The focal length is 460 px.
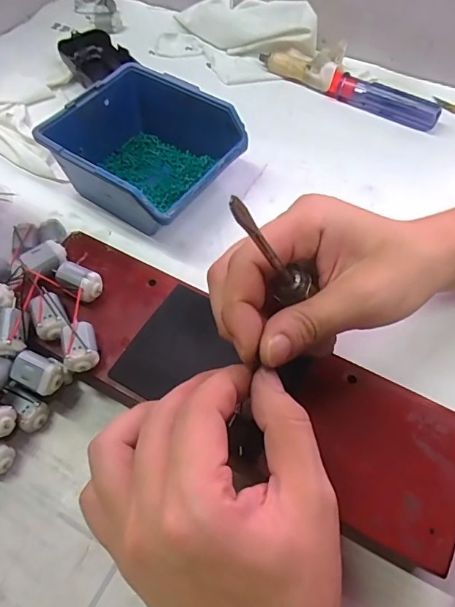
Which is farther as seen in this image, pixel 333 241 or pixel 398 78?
pixel 398 78

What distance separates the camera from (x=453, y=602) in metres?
0.229

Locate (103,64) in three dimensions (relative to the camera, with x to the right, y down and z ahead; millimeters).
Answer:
(-127, -245, 474)

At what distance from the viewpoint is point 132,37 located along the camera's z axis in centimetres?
50.9

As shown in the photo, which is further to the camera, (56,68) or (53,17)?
(53,17)

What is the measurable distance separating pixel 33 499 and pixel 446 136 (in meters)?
0.436

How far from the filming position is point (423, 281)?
227 mm

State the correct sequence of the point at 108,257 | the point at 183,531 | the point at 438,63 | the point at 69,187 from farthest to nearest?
the point at 438,63, the point at 69,187, the point at 108,257, the point at 183,531

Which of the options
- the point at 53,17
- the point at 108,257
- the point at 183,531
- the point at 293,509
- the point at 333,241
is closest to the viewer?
the point at 183,531

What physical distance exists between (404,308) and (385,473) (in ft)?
0.288

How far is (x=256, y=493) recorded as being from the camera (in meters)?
0.181

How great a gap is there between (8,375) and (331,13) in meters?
0.442

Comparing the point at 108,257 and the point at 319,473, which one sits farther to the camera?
the point at 108,257

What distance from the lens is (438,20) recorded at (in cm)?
41.3

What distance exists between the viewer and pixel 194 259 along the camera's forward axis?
347mm

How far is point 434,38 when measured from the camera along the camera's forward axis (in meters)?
0.428

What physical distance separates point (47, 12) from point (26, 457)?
1.690ft

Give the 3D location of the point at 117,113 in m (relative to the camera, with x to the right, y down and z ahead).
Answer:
(-0.098, -0.168, 0.411)

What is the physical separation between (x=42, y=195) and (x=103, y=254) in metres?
0.110

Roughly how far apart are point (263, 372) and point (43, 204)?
26.3 centimetres

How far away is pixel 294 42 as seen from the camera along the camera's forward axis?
456 millimetres

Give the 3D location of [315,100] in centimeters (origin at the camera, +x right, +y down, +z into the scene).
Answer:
(8.6, -19.8, 45.6)

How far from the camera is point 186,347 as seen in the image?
0.901 feet
